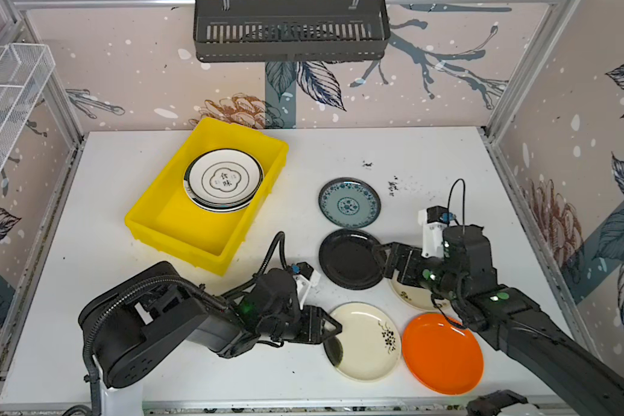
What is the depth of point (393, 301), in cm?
91.9
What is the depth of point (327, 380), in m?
0.823
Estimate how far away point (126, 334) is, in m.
0.486
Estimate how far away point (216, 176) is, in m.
1.107
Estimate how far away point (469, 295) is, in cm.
65.0
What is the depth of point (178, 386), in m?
0.823
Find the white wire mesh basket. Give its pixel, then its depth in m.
(8, 85), 0.911 m
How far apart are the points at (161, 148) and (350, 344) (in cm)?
72.2
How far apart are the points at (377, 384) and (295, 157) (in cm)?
58.9
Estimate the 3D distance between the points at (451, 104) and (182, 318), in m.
1.024
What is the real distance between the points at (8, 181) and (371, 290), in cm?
83.2
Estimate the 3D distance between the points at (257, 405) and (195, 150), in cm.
60.8
